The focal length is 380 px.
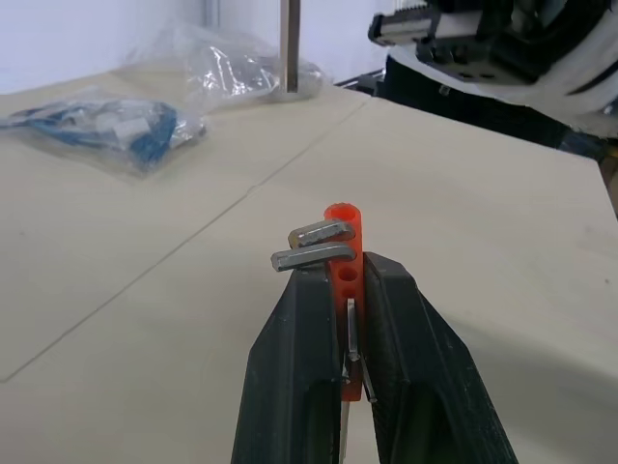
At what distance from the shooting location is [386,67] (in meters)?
0.89

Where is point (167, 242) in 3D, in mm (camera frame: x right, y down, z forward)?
(-130, 10, 337)

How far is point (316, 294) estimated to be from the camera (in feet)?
0.24

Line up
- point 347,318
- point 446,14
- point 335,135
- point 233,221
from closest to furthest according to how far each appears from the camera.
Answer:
point 347,318 < point 446,14 < point 233,221 < point 335,135

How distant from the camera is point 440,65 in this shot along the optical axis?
0.461 feet

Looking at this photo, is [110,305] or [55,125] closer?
[110,305]

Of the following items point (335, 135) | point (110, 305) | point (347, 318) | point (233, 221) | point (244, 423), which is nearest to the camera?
point (244, 423)

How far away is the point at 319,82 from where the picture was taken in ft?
2.40

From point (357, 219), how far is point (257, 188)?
0.34 m

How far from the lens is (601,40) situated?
144 millimetres

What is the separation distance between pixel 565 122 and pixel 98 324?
0.31m

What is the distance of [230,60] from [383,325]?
25.13 inches

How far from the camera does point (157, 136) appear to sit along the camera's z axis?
0.43m

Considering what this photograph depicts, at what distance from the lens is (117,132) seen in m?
0.42

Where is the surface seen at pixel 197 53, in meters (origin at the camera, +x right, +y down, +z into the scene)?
(-0.181, -0.274, 0.586)

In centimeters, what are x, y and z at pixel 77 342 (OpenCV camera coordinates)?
(-15.7, 7.5, 24.8)

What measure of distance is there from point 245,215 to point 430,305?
0.33 m

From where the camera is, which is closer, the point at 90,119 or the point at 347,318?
the point at 347,318

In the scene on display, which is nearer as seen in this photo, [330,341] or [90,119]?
[330,341]

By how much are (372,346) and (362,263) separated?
0.77 inches

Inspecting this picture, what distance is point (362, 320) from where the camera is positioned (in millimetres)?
81

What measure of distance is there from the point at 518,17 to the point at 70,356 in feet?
0.97

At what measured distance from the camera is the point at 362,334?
80 mm
